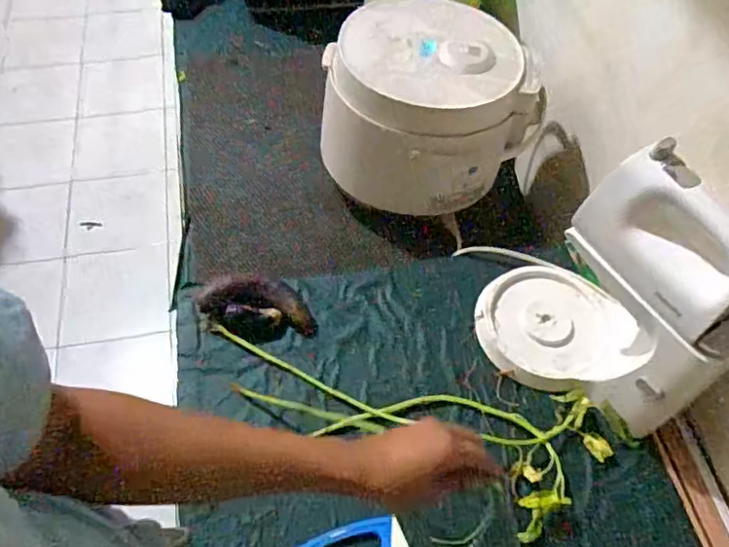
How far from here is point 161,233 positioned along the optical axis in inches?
72.46

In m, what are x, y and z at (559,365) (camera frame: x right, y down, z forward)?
(0.254, 0.120, 0.772)

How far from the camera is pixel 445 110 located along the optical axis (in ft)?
2.64

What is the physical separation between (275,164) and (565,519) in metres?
0.72

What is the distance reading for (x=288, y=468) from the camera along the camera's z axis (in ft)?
1.63

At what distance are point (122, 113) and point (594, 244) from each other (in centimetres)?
193.0

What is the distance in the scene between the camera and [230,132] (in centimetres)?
104.3

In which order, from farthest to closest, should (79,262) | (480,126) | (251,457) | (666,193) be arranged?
(79,262) → (480,126) → (666,193) → (251,457)

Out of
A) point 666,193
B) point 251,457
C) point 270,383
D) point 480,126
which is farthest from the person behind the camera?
point 480,126

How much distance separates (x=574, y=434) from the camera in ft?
2.42

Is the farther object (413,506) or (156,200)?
(156,200)

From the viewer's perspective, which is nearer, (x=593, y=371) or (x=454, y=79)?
(x=593, y=371)

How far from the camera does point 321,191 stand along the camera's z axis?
1025mm

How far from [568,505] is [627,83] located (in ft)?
1.95

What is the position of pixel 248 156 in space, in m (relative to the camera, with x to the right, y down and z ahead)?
(-0.208, -0.210, 1.045)

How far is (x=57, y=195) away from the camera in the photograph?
184.8 cm

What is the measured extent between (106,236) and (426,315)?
4.507 ft

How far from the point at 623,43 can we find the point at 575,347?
0.44 m

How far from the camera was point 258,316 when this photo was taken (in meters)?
0.79

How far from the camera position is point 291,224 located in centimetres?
104.7

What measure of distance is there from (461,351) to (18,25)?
230.4 centimetres

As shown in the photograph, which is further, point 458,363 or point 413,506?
point 458,363

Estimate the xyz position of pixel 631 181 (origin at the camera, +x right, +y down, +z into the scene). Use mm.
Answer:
(273, -94, 606)
